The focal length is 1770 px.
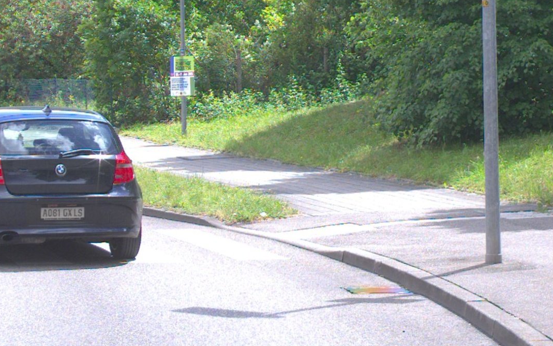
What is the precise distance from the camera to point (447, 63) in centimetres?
2721

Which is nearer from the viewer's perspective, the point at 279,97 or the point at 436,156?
the point at 436,156

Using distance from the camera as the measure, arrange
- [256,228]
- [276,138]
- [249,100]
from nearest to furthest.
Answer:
1. [256,228]
2. [276,138]
3. [249,100]

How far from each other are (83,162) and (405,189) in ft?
32.0

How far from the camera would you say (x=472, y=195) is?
75.5 ft

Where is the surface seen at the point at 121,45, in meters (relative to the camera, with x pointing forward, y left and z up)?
(43.56, 3.81, 3.11)

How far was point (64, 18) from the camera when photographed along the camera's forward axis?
51.1m

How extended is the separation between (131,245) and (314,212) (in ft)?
16.8

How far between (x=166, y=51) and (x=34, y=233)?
28689 mm

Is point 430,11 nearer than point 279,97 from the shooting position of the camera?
Yes

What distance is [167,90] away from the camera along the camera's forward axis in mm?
44357

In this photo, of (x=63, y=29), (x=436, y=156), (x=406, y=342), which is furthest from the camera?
(x=63, y=29)

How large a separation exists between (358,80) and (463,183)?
64.8ft

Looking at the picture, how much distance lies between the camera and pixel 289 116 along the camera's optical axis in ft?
119

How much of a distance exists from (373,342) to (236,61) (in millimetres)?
33676

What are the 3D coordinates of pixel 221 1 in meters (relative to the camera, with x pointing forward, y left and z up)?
(61.51, 1.91, 5.92)

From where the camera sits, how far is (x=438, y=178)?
25.0 metres

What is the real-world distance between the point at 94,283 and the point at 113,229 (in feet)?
2.61

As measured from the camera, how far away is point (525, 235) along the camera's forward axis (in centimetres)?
1710

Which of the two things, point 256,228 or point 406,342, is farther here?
point 256,228

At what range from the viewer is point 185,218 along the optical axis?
21.9 m

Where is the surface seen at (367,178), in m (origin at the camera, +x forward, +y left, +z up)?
(26.51, -1.36, -0.09)

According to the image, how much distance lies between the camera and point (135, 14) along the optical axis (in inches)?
1720
